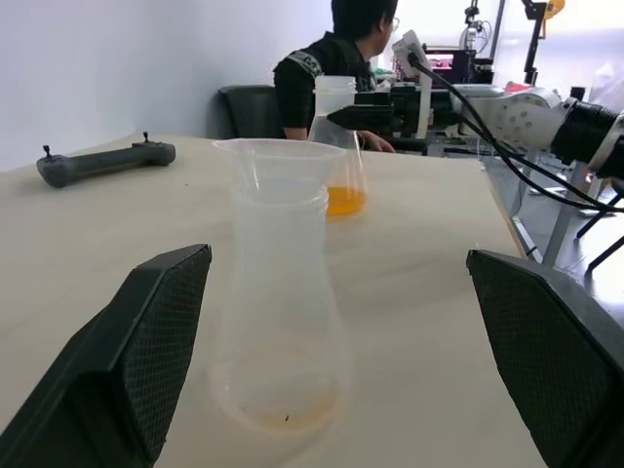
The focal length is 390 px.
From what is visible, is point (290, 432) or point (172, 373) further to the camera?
point (290, 432)

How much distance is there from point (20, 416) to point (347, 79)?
1.383 feet

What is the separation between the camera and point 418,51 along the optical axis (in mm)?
386

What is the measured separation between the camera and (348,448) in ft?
0.67

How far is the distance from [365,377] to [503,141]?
11.49 inches

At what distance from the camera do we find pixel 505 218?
0.51 metres

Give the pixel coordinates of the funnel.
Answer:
(278,157)

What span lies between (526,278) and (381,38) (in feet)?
3.81

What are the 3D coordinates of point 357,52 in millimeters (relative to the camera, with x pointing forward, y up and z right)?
(1046, 500, 121)

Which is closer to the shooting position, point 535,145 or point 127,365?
point 127,365

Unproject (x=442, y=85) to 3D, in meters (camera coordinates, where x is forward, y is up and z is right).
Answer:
(0.395, 0.155, 0.133)

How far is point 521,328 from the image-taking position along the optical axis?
0.08 meters

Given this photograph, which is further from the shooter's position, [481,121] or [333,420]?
[481,121]

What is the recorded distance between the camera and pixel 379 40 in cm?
108.0

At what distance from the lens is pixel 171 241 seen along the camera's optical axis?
1.352ft

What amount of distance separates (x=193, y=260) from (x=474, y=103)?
0.39 m

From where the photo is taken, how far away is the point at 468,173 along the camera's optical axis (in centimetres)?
71.0

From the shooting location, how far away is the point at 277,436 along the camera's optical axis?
8.21 inches
